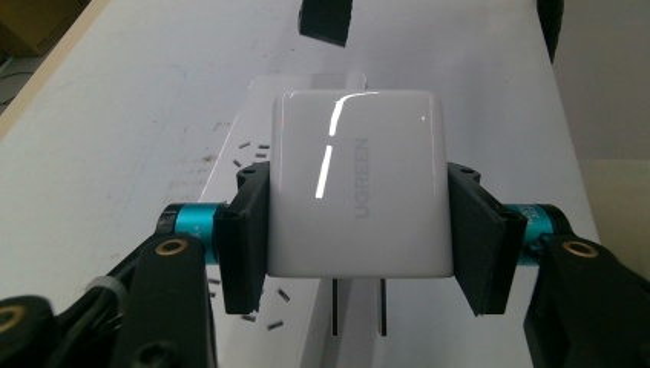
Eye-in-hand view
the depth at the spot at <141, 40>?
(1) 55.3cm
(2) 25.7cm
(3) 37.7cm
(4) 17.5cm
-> 3
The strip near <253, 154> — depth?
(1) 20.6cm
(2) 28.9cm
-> 1
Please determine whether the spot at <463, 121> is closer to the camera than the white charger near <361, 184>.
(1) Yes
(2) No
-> 2
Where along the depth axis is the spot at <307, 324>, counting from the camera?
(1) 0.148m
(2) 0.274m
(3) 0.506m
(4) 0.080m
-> 1
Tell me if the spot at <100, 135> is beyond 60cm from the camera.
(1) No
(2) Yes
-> 1
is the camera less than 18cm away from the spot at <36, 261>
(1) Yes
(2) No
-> 2
